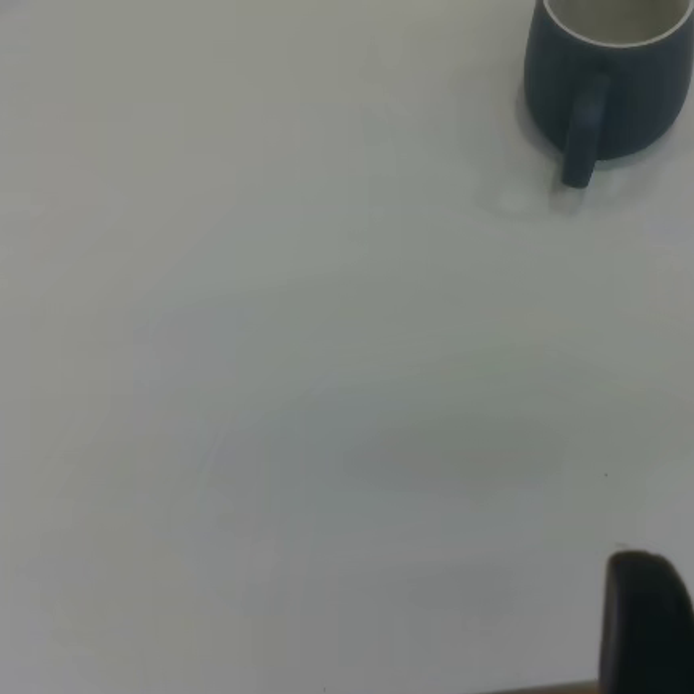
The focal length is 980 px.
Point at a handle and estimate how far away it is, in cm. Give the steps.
Pixel: (592, 96)
Edges: (573, 187), (595, 74)
Span in pixels = sqrt((595 - 573)**2 + (187 - 74)**2) = 115 px
True span ~ 6.0 cm
Distance = focal length * true span / span in pixels = 980 * 6.0 / 115 = 51.1 cm
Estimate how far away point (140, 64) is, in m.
0.57
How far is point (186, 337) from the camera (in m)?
0.49
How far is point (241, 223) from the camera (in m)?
0.52
